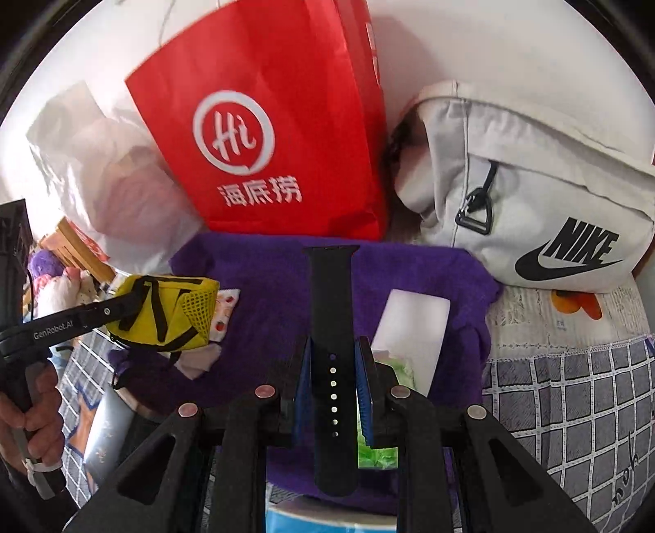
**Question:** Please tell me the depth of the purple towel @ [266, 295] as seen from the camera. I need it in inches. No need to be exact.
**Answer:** 10 in

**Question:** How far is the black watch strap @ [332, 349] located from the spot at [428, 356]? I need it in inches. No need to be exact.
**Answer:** 3 in

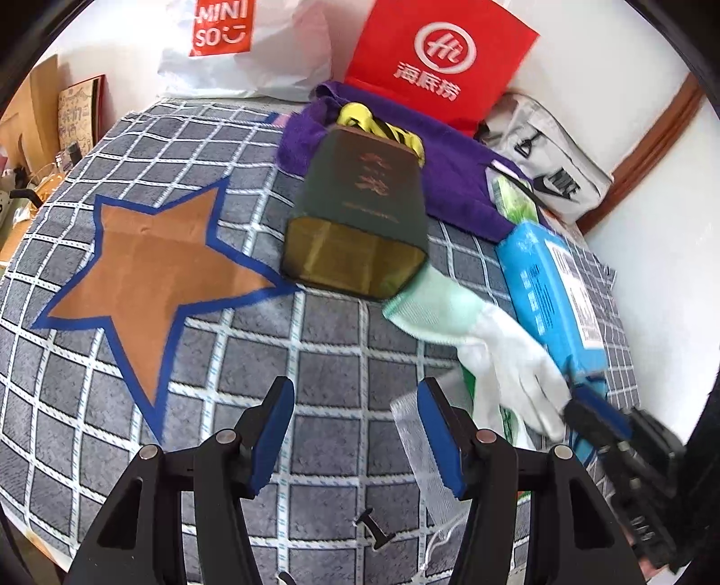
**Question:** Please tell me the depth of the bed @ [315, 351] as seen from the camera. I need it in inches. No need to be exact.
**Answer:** 6 in

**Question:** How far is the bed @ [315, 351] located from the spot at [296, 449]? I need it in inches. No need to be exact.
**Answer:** 2 in

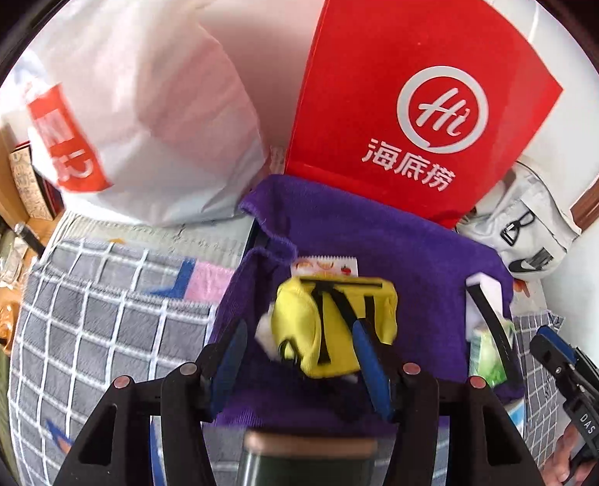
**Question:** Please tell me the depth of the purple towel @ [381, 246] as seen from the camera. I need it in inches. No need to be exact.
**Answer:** 10 in

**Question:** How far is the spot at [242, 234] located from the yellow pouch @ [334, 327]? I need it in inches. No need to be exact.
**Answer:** 5 in

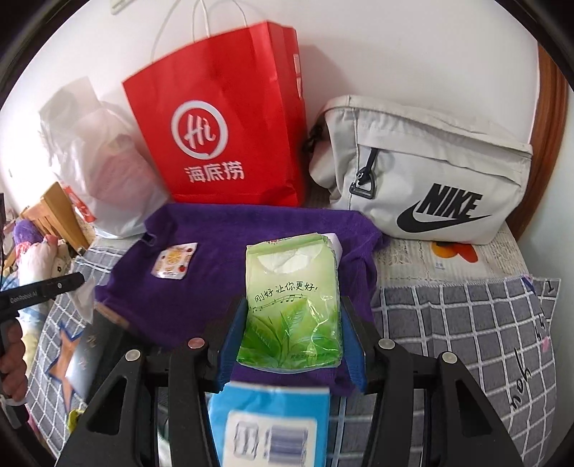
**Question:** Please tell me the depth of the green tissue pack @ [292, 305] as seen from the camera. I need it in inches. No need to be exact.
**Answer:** 4 in

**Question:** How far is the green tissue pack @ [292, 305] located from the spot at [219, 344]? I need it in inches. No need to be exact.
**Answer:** 2 in

